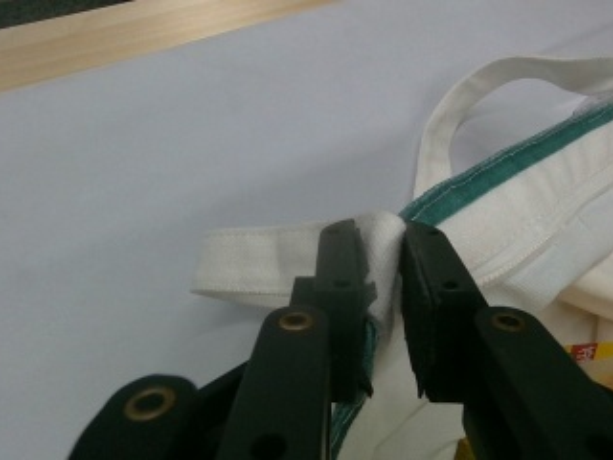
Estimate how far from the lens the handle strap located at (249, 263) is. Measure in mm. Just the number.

147

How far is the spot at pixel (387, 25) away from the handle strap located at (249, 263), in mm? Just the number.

258

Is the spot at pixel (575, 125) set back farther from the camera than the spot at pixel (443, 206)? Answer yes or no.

yes

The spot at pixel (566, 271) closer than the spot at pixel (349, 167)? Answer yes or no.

yes

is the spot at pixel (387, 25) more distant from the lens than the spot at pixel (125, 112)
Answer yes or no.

yes

